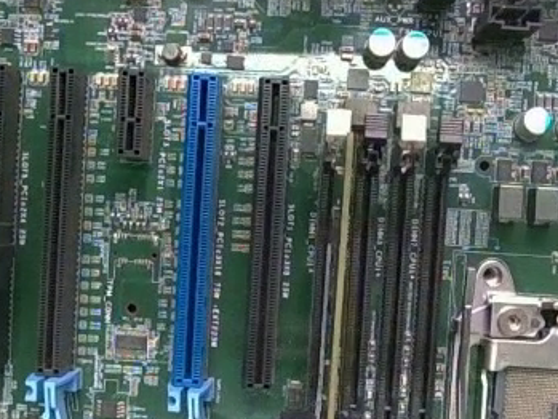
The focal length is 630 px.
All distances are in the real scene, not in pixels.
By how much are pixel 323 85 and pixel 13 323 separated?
0.391ft

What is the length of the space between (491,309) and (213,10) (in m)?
0.12

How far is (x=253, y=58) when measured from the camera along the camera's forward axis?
19.1 centimetres

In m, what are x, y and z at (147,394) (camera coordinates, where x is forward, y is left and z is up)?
(0.190, 0.040, -0.057)

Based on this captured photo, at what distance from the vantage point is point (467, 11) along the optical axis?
0.19 metres

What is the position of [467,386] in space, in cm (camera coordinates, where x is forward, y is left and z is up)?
(18.5, -5.6, -5.3)

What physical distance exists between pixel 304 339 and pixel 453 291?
0.05 m

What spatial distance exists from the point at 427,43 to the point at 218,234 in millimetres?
82

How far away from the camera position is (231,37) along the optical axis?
192 millimetres

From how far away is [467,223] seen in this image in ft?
0.62

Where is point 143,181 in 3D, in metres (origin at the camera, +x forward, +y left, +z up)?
(0.192, 0.041, 0.008)

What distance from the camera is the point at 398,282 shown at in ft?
0.61

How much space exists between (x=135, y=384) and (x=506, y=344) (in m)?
0.11

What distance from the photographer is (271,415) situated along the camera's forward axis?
18.8cm

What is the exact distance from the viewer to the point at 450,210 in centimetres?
18.8

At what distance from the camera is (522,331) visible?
180mm

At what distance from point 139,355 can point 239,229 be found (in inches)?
1.93

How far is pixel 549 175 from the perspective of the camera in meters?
0.19
